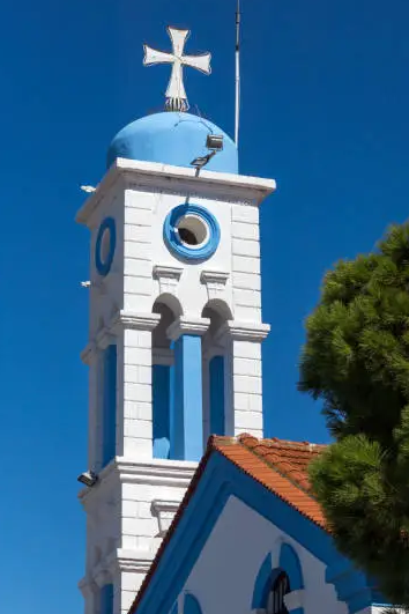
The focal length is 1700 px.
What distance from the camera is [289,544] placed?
16903mm

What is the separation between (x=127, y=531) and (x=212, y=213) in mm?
6518

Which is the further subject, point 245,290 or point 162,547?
point 245,290

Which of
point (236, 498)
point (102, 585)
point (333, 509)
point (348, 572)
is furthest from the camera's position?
point (102, 585)

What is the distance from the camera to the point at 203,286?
106 feet

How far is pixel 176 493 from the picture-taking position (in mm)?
30169

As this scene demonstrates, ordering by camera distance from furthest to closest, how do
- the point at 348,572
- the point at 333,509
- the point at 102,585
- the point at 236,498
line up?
the point at 102,585 → the point at 236,498 → the point at 348,572 → the point at 333,509

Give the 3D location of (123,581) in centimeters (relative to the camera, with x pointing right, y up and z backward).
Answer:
(-141, -474, -2949)

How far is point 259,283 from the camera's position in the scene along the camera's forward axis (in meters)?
32.9

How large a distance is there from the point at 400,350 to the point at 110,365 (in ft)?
67.2

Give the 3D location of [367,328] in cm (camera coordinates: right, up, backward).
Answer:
(119, -16, -1244)

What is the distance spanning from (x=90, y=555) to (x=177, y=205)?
679cm

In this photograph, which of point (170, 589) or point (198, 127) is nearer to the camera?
point (170, 589)

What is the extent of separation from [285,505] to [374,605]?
215 centimetres

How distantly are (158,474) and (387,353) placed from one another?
1826 centimetres

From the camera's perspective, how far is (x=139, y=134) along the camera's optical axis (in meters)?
32.7

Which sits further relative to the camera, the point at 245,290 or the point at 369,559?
the point at 245,290

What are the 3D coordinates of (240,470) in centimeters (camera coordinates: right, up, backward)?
(39, -174, -1824)

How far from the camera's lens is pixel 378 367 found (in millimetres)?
12318

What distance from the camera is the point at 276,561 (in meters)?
17.2

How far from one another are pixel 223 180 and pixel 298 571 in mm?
16785

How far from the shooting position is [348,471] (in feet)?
39.6

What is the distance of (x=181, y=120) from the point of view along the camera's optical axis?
33.1 meters
